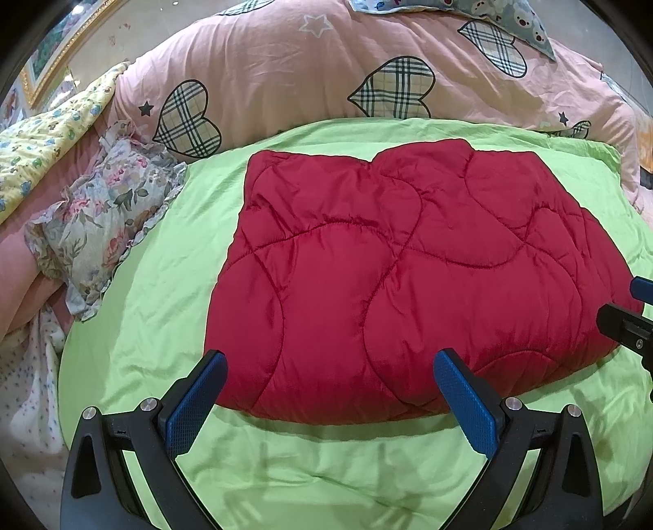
At which pixel can you see a red quilted garment, and how far away, in inches? x=399, y=277, 8.3 inches
Give the pixel coordinates of the green sheet. x=154, y=286
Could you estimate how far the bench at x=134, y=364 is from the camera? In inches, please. Not found.
